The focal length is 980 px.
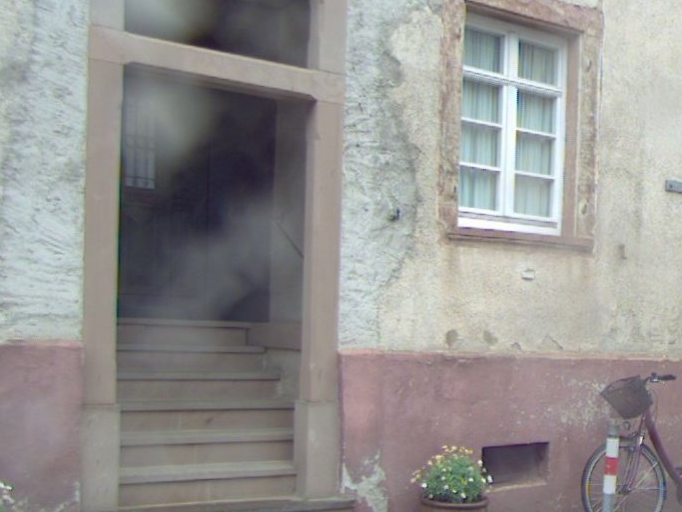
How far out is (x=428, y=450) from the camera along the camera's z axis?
20.9 feet

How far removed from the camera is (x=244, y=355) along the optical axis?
7551 mm

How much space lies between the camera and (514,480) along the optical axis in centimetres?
681

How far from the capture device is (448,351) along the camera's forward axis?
6.61 metres

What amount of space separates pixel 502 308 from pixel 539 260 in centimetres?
46

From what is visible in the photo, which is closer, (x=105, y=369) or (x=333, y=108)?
(x=333, y=108)

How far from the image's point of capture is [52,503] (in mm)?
5534

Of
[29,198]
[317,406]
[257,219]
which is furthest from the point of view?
[257,219]

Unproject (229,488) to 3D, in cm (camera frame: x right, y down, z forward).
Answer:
(-68, 138, 625)

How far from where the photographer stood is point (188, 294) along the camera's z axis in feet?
25.9

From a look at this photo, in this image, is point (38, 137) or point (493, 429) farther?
point (493, 429)

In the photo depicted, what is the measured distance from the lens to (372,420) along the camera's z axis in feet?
21.0

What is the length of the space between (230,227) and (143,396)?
181 cm

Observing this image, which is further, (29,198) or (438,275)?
(438,275)

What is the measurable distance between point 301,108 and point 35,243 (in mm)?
1739

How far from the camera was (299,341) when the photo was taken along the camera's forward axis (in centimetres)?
638

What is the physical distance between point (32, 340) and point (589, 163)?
13.0 ft

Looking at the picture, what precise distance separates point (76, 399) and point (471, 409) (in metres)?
2.48

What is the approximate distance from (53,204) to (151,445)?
1.52 meters

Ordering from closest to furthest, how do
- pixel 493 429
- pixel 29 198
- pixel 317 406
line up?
1. pixel 29 198
2. pixel 317 406
3. pixel 493 429

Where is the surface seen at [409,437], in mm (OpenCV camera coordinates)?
(446, 1137, 6428)

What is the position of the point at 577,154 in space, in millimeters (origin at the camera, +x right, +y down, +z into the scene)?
(1756, -741, 7261)

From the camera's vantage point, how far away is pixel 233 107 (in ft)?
26.7
